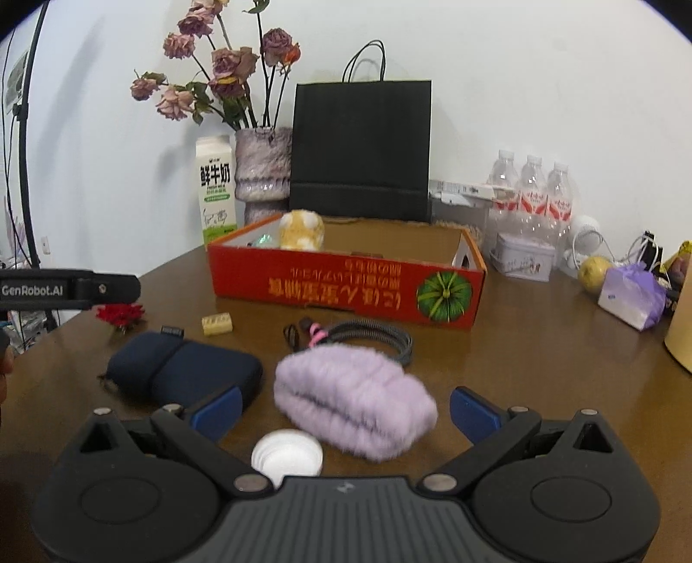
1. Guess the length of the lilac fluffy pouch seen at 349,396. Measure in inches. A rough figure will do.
About 4 inches.
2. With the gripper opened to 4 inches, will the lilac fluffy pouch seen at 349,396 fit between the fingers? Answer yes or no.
Yes.
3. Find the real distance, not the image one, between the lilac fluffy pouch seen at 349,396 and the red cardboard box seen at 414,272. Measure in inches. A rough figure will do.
About 7 inches.
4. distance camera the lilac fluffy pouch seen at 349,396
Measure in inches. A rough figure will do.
About 7 inches.
